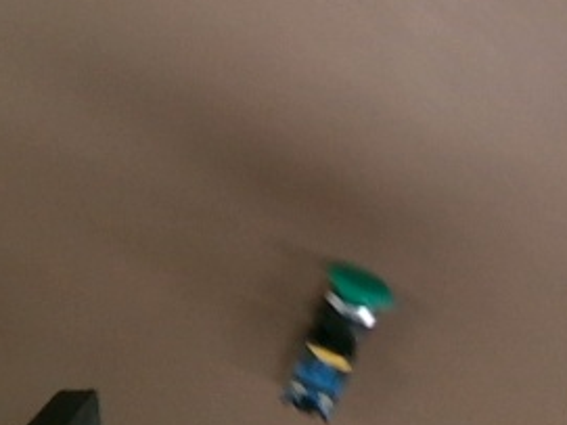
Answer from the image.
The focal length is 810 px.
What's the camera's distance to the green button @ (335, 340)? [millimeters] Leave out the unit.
450
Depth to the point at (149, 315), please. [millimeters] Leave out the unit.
492
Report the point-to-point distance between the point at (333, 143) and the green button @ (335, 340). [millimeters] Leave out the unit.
108
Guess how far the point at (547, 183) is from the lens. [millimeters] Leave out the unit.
447
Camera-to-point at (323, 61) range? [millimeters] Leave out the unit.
449
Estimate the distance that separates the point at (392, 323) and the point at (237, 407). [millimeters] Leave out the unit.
104
